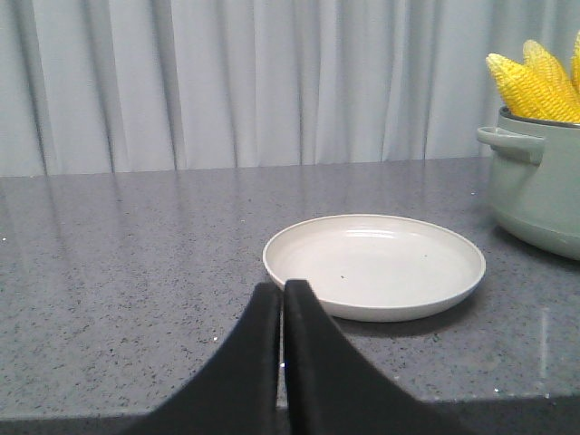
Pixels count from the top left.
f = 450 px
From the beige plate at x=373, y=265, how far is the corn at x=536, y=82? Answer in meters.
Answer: roughly 0.248 m
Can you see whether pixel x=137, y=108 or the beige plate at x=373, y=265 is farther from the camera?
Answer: pixel x=137, y=108
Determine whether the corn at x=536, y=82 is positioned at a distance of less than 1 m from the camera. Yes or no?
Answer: yes
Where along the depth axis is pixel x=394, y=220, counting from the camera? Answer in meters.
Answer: roughly 0.497 m
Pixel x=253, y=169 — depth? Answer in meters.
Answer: roughly 0.868 m
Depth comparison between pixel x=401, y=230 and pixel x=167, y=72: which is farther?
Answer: pixel x=167, y=72
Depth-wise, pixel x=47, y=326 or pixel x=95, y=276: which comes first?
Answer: pixel x=47, y=326
